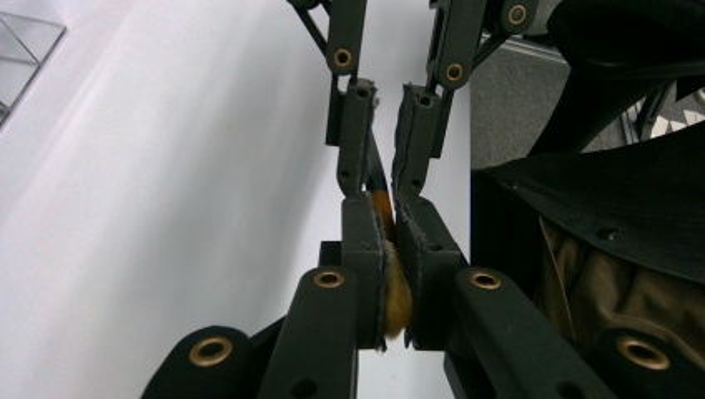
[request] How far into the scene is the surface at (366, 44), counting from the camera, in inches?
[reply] 12.3
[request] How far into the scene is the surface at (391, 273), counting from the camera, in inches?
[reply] 3.3
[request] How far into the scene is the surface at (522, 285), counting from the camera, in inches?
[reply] 13.4
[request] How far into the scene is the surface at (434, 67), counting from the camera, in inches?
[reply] 4.6
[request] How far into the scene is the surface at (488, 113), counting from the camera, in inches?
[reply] 43.2
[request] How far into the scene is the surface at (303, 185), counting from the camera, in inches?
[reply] 9.8
